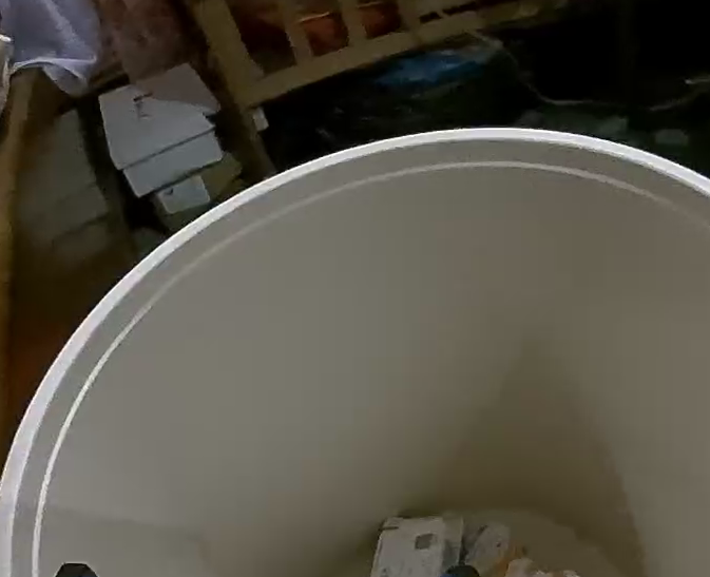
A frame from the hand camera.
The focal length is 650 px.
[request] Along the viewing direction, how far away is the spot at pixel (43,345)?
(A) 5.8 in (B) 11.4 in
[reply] (B) 11.4 in
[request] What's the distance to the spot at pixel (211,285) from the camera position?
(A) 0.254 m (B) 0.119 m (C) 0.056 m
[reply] (A) 0.254 m
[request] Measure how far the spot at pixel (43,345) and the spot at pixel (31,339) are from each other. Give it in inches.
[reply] 0.4 in
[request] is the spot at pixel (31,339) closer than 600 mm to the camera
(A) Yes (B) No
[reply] (A) Yes
